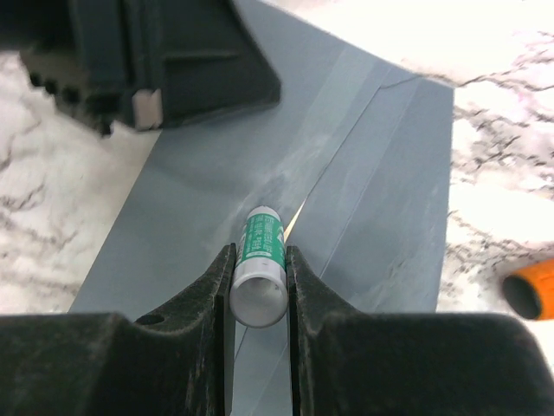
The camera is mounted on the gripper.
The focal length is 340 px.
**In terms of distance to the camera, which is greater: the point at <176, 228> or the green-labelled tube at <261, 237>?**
My answer is the point at <176, 228>.

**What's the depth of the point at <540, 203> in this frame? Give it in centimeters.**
Looks like 17.6 centimeters.

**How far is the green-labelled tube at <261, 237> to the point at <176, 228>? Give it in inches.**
approx 2.5 inches

